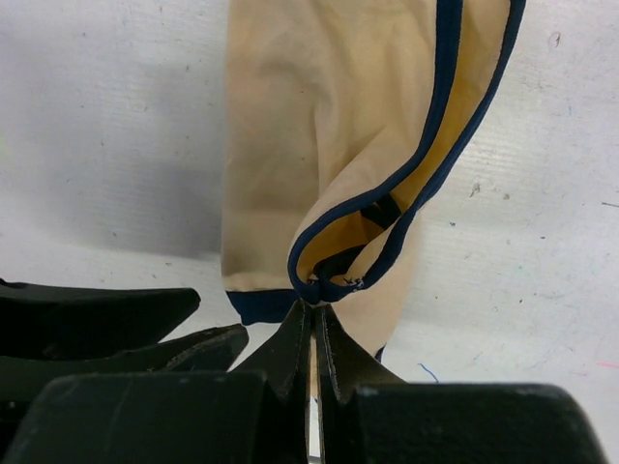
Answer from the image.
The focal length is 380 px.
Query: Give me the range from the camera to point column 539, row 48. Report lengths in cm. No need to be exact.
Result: The estimated depth of point column 539, row 48 from the camera is 14 centimeters.
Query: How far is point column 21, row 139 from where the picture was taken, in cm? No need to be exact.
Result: Measured from the camera, point column 21, row 139 is 19 centimeters away.
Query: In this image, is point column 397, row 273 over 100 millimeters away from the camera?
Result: yes
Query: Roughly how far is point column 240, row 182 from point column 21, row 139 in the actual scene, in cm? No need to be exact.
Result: Point column 240, row 182 and point column 21, row 139 are 11 centimeters apart.
